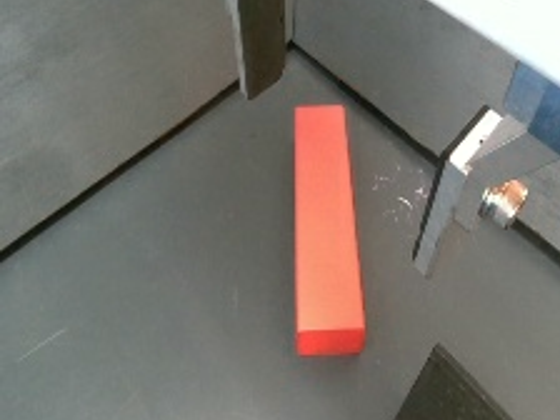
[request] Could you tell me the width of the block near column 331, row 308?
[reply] 4.0 cm
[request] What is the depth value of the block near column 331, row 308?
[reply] 23.3 cm
